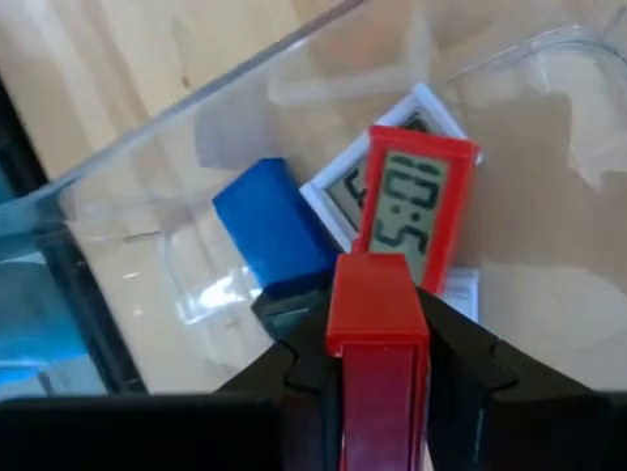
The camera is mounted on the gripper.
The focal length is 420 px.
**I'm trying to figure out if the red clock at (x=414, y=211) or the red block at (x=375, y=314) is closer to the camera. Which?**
red block

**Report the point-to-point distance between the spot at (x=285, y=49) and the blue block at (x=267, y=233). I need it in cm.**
8.0

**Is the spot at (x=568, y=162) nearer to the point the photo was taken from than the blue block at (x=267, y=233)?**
yes

